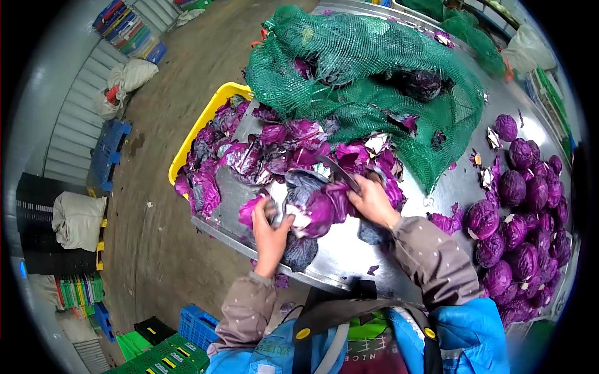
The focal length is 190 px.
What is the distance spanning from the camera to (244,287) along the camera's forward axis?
302mm

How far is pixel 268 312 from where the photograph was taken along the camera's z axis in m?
0.311

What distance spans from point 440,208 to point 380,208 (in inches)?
9.33

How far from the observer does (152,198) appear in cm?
156.6

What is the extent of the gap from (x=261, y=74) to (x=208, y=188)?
337mm

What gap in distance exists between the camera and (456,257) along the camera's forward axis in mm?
216

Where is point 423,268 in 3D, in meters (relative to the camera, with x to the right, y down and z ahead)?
(0.221, 0.131, 0.250)

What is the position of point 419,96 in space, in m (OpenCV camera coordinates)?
(0.339, -0.255, 0.384)

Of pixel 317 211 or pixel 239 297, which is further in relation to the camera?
pixel 317 211

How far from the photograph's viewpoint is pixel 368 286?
1.137 feet

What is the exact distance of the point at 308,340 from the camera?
205 mm

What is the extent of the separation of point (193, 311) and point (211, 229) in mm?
1305

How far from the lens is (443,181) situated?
400mm

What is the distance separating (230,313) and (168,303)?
1.795 meters

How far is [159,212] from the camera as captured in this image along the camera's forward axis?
1.496 m

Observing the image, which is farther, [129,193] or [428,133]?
[129,193]

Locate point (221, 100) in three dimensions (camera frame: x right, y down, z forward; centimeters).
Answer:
(-36.4, -45.7, 83.6)

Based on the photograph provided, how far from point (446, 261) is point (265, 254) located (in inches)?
12.70

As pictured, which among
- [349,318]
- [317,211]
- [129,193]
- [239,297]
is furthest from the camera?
[129,193]

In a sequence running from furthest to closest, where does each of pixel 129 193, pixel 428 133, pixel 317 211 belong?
pixel 129 193
pixel 428 133
pixel 317 211

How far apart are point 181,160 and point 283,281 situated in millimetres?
1005

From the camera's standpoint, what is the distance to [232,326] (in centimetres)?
27.0
